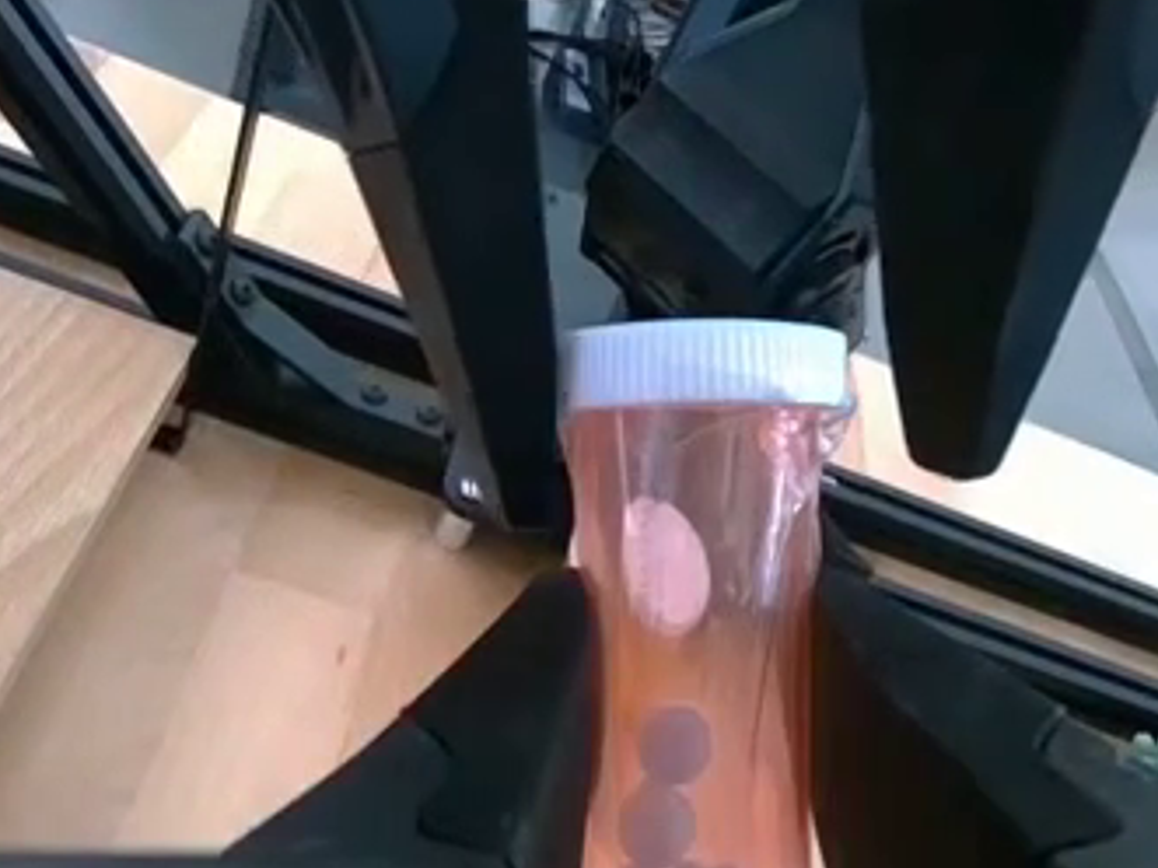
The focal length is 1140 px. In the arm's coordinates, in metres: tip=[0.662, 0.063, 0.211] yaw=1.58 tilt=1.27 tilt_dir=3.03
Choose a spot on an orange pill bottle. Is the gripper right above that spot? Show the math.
Orange pill bottle: at (690, 712)
Going straight down, the gripper lands at: (693, 646)
Gap right in the image ≈ -0.004 m
Gap up in the image ≈ -0.014 m
Image right, in the arm's axes = (cos(yaw), sin(yaw)) = (cos(1.58), sin(1.58)) = (-0.009, 1.000)
Image up, in the arm's axes = (-sin(yaw), cos(yaw)) = (-1.000, -0.009)
Move = gap right · image right + gap up · image up = -0.004 · (-0.009, 1.000) + (-0.014) · (-1.000, -0.009) = (0.014, -0.004) m
New position = tip + move = (0.662, 0.063) + (0.014, -0.004) = (0.676, 0.059) m
Length of the move = √(0.014² + (-0.004)²) = 0.015 m
Lined up (within 0.02 m)? 0.015 < 0.02, so yes
